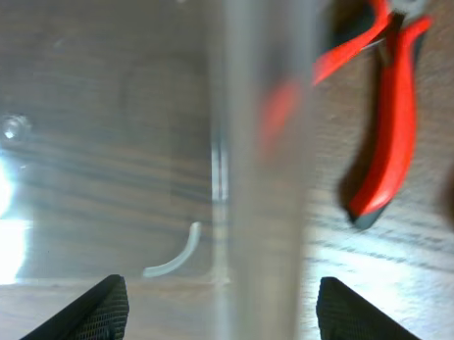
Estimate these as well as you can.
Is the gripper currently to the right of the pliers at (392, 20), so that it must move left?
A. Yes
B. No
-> B.
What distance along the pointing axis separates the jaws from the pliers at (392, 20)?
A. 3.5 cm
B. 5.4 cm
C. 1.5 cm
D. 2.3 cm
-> B.
